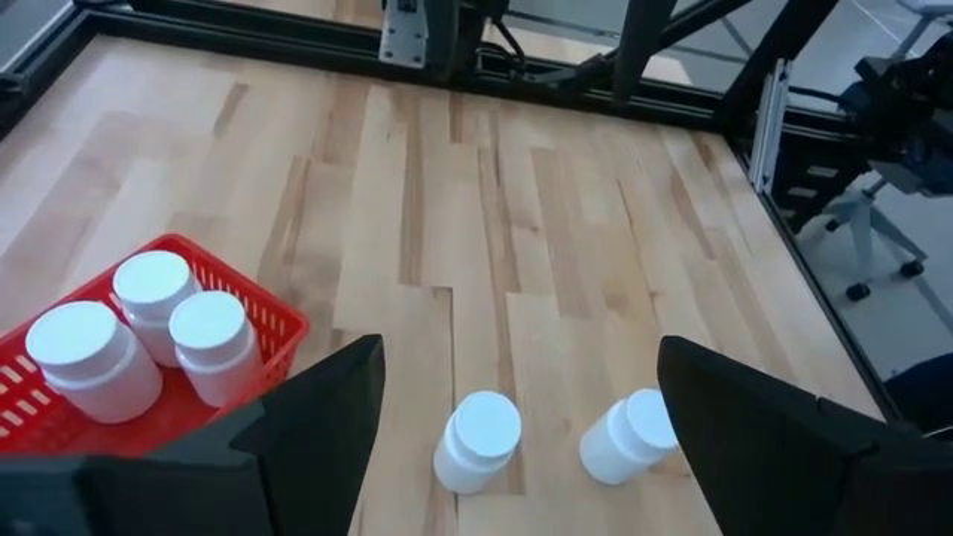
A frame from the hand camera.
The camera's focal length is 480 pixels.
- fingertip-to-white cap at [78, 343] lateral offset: Left 20.3 cm
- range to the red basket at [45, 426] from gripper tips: 30.3 cm
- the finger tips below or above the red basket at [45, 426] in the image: Above
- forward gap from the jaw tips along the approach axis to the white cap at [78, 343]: 10.5 cm
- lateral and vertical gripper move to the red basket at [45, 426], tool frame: Left 25.2 cm / down 11.5 cm
